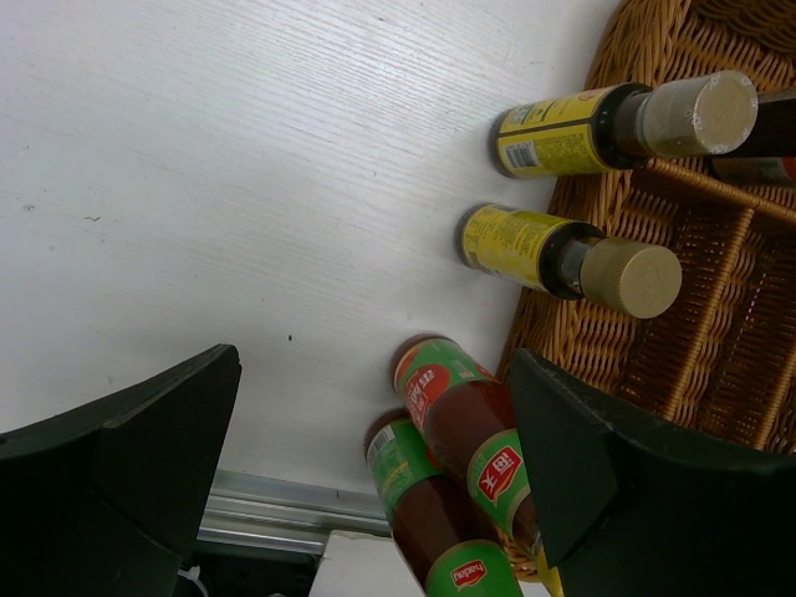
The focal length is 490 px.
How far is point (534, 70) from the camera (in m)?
0.302
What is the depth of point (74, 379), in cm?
28.4
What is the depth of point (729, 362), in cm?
37.5
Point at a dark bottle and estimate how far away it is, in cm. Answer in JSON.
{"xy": [606, 129], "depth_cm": 20.8}
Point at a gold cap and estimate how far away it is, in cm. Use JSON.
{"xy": [631, 276], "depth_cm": 17.6}
